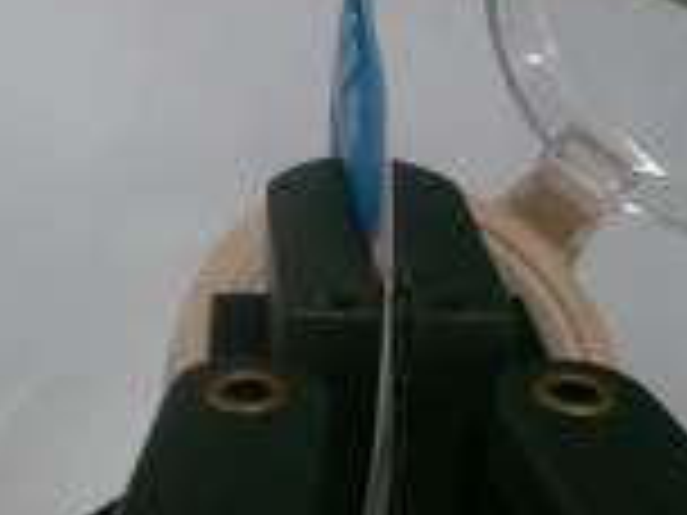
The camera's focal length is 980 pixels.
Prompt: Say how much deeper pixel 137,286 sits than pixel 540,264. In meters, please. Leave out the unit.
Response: 0.080

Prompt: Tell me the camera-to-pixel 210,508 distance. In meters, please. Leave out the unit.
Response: 0.065

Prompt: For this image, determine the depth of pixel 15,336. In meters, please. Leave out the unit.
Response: 0.249

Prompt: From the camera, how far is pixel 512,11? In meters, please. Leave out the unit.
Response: 0.169

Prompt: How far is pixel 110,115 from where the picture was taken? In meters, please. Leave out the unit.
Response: 0.288

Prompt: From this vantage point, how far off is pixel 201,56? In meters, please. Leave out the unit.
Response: 0.308

